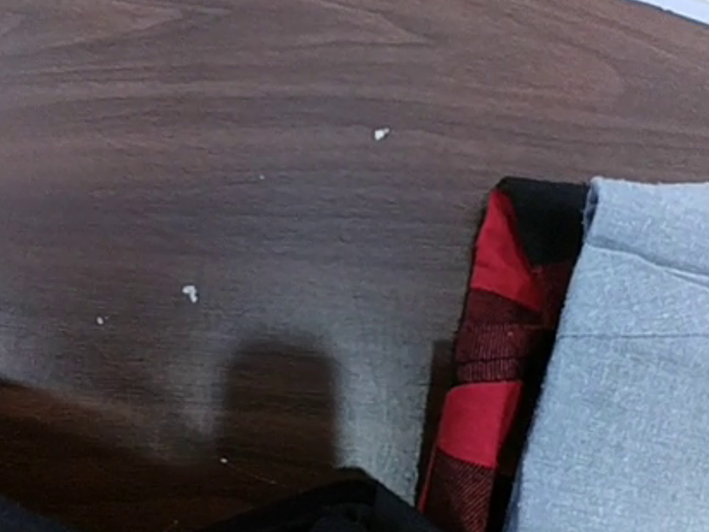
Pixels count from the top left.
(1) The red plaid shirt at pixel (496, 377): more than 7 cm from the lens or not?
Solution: yep
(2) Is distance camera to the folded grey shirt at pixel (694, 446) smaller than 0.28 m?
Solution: yep
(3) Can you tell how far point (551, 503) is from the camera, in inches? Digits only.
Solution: 5.1
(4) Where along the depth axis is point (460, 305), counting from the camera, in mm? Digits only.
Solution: 192
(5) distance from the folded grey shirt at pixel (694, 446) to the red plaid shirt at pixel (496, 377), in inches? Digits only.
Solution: 2.3
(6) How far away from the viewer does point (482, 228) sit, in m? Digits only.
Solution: 0.196
